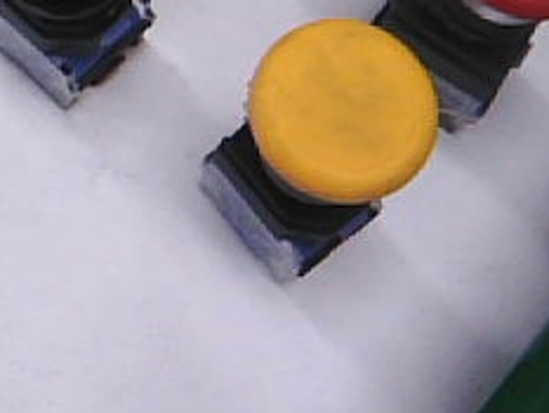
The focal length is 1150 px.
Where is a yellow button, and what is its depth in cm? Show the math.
Pixel: (340, 95)
Endpoints: (248, 110), (437, 110)
Size in pixels = 437 - 248 = 189 px
Physical size: about 3.8 cm
Distance from the camera = focal length * physical size / size in pixels = 1150 * 3.8 / 189 = 23.1 cm
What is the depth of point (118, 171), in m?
0.292
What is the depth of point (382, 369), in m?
0.284
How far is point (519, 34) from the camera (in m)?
0.274
